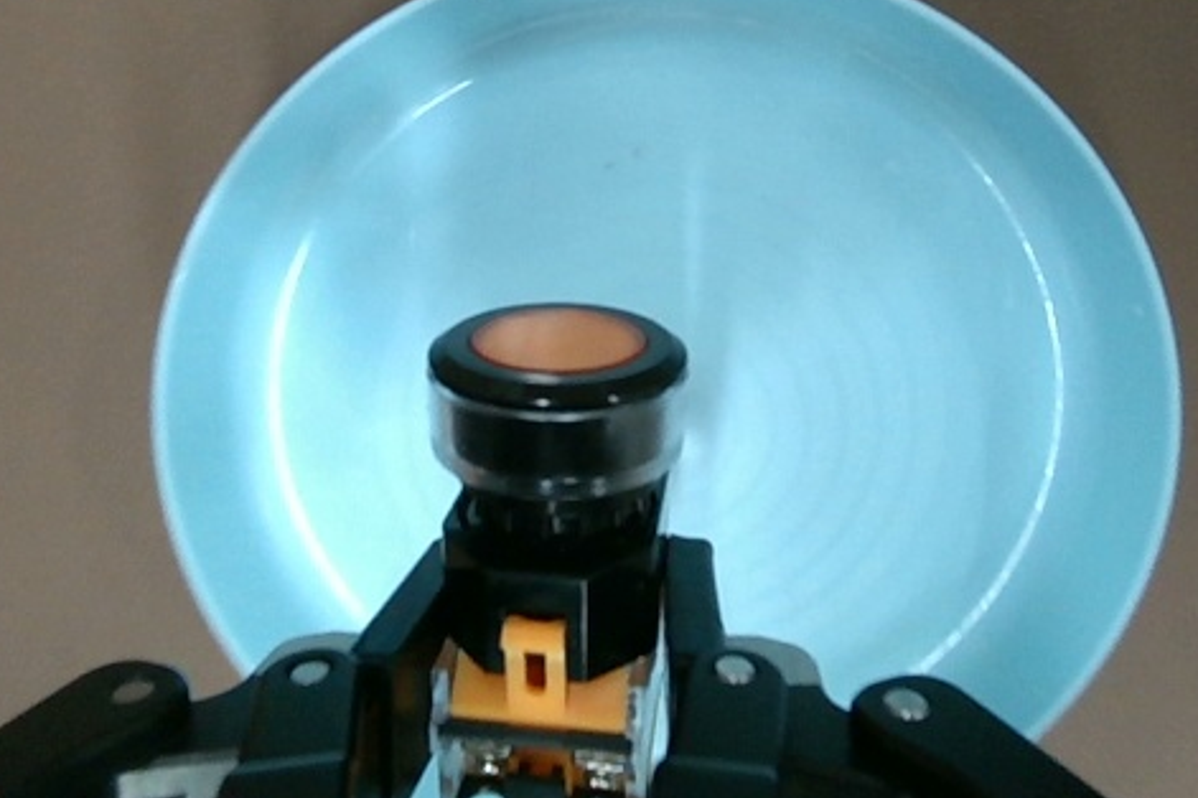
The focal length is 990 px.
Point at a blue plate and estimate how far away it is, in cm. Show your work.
Position in the image: (743, 146)
Edges: (173, 279), (1177, 364)
Apparent size = sqrt((1177 - 173)^2 + (364 - 279)^2) = 1008 px
Real size ≈ 17.9 cm
Depth = focal length * real size / apparent size = 990 * 17.9 / 1008 = 17.6 cm
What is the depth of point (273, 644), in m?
0.198
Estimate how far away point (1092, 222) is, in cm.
17.1
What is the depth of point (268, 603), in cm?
19.8
